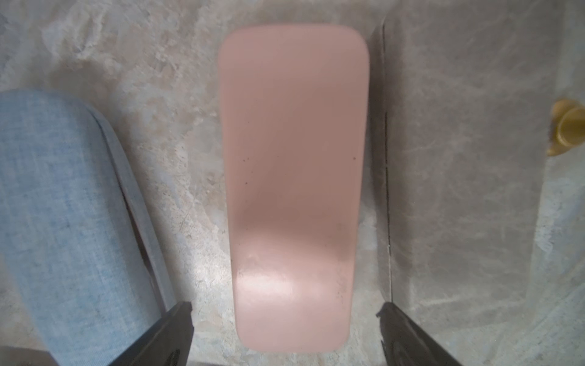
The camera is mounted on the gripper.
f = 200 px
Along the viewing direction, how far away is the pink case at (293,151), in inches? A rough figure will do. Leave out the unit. 4
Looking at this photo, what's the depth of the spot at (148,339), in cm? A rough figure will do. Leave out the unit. 7
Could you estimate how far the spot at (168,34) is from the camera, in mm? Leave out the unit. 119
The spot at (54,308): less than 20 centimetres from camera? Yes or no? yes
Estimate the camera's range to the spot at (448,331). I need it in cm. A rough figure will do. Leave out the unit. 12
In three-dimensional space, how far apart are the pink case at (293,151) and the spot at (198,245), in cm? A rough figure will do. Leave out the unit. 9
